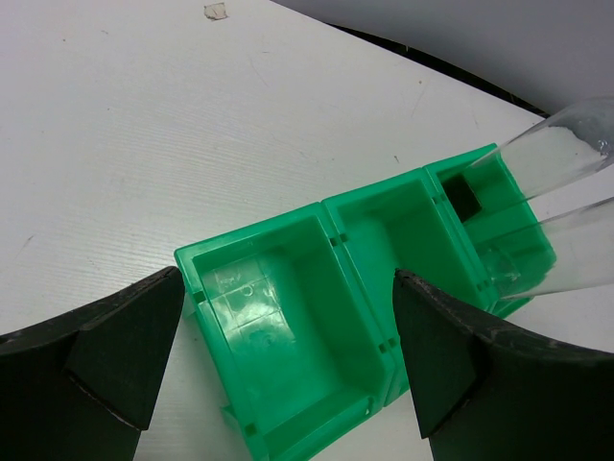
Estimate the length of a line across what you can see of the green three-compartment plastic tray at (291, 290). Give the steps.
Actual size ≈ 17.7 cm
Opposite edges: (339, 195), (405, 391)
Size in the image = √((405 - 339)² + (391 - 195)²) = 207 px
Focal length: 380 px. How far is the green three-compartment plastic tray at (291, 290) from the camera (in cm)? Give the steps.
Depth = focal length × actual size / size in the image = 380 × 17.7 / 207 = 32.5 cm
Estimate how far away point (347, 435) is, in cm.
33.3
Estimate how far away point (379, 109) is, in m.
0.472
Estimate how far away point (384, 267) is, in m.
0.399
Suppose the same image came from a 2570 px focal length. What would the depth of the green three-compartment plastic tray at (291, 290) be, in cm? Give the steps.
Depth = focal length × actual size / size in the image = 2570 × 17.7 / 207 = 219.8 cm
